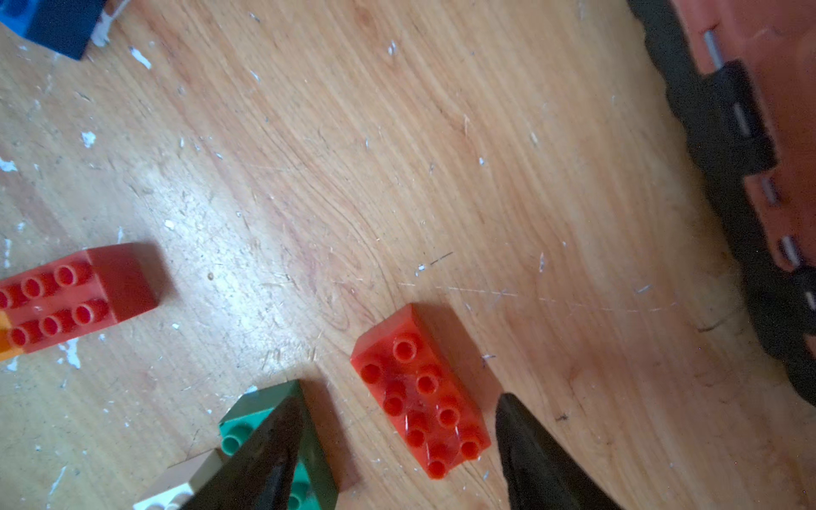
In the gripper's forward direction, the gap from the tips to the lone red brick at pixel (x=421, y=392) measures 18 millimetres.
